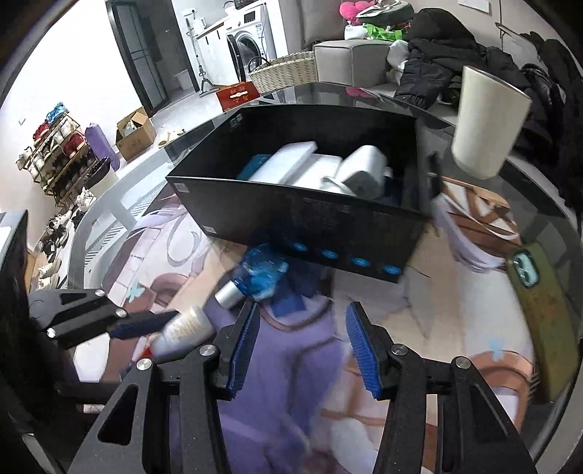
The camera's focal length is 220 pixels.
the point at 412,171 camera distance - 155 mm.
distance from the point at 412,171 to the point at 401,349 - 138 mm.
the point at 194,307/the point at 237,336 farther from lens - The point at 194,307.
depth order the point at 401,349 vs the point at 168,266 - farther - The point at 168,266.
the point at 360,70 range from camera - 553 mm.
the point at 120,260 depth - 205 mm.
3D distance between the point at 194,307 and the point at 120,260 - 157 mm.
